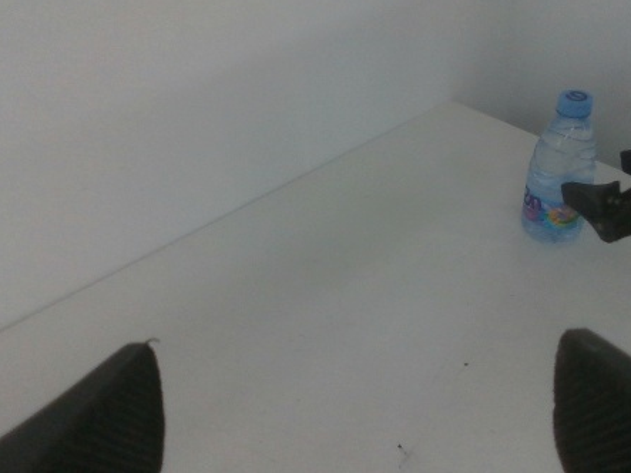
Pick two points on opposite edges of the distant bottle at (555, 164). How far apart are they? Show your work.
Physical size: about 6.4 cm
Opposite edges: (530, 159), (594, 172)
Apparent size = sqrt((594 - 530)^2 + (172 - 159)^2) = 65 px
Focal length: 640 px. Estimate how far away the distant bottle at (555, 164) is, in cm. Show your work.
Depth = focal length * physical size / apparent size = 640 * 6.4 / 65 = 63.0 cm
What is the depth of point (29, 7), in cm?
52.6
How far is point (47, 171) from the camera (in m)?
0.610
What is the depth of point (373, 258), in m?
0.707
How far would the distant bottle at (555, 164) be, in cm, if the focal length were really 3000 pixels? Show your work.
Depth = focal length * physical size / apparent size = 3000 * 6.4 / 65 = 295.4 cm
